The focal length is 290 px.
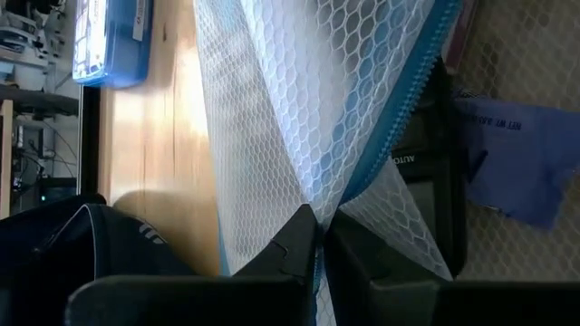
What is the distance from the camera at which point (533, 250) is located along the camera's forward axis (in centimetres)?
10.6

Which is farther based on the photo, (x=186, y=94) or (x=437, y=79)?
(x=186, y=94)

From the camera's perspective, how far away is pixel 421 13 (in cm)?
7.6

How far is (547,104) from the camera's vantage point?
10.4 cm

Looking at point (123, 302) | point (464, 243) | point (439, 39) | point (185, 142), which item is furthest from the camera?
point (185, 142)

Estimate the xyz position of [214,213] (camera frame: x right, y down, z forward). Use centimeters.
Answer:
(-6.2, 3.8, 23.4)

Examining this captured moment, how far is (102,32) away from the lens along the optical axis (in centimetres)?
30.0

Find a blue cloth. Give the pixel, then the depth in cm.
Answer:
(520,158), 10.8 cm

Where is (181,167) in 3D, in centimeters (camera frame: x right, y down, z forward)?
(-10.3, 0.2, 27.2)

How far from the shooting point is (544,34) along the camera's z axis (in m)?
0.106

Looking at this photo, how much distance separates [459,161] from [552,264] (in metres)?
0.047

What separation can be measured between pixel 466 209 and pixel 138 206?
0.332 m

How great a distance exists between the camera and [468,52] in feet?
0.398

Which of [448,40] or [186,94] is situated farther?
[186,94]

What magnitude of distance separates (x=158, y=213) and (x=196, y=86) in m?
0.137

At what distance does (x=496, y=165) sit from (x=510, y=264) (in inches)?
1.50

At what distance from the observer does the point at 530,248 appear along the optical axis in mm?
106

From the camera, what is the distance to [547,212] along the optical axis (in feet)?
0.339
